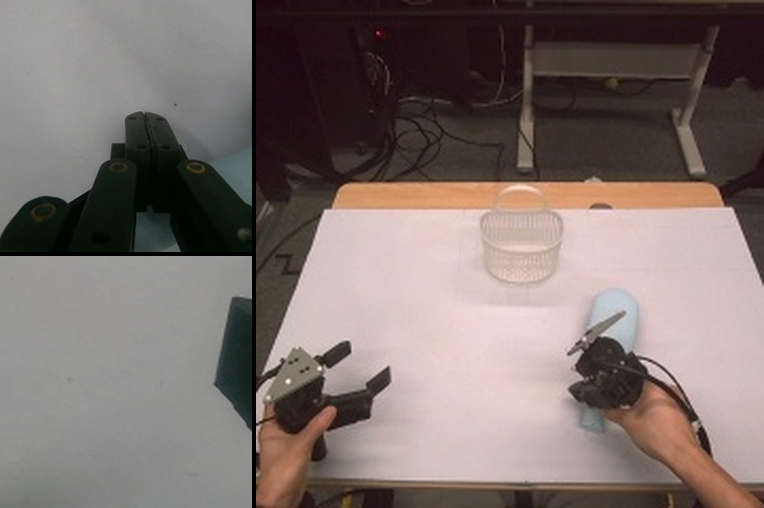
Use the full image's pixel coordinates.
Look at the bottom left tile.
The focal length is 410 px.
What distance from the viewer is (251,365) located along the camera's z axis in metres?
0.099

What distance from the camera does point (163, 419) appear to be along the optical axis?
17.9cm

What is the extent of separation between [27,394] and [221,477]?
0.270 ft

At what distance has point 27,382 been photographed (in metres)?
0.173

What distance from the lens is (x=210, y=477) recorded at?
0.166 meters

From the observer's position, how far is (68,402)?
171 mm

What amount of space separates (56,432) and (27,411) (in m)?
0.015

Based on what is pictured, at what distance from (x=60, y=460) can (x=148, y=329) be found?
0.311ft

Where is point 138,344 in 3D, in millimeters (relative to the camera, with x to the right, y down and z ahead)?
(6, -19, 209)

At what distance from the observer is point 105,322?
21.4cm

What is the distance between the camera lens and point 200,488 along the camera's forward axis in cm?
16.1

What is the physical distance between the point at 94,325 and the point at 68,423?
0.213ft

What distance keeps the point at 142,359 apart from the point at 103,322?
3.1 centimetres

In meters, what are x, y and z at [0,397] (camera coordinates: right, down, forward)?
(-0.052, 0.006, 0.163)

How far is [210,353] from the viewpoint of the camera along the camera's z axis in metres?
0.218

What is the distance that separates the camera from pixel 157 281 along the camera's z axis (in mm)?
255

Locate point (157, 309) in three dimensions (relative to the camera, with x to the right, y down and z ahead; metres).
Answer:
(0.017, -0.041, 0.235)

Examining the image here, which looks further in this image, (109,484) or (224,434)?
(224,434)

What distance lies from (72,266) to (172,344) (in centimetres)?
8.2
